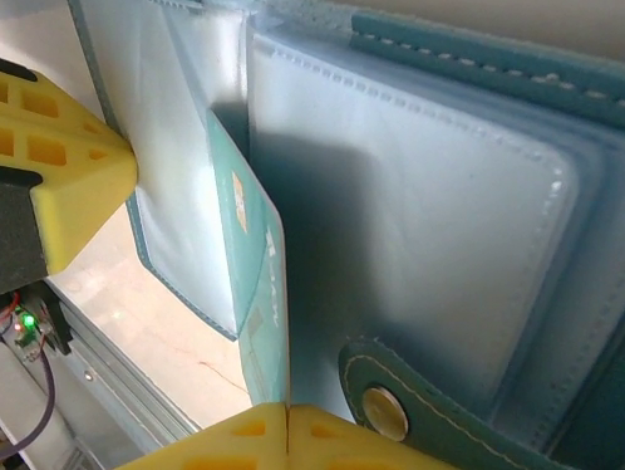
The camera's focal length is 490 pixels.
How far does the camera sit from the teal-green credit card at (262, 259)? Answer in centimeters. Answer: 8.9 cm or so.
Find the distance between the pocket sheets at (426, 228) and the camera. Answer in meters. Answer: Close to 0.071 m.
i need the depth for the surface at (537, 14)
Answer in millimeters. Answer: Its depth is about 63 mm.
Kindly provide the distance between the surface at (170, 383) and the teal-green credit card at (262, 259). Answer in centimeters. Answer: That's roughly 18.5 cm.
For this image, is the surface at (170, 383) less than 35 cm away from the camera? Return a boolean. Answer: true
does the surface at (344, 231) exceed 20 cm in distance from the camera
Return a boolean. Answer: false
